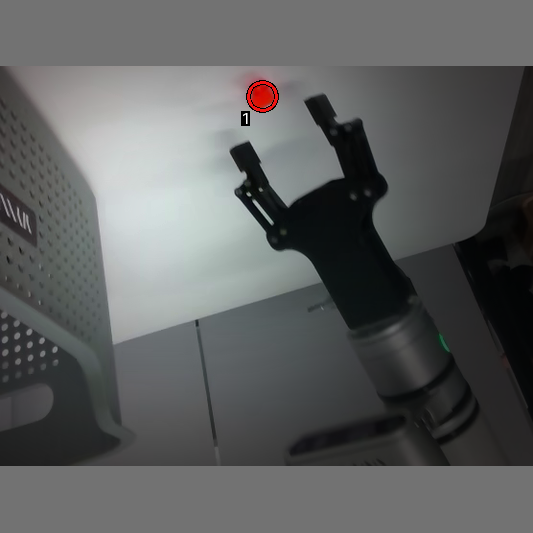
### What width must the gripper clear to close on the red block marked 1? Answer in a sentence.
I'd put it at 1.9 centimetres.

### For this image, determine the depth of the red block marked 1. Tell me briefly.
Roughly 39.7 centimetres.

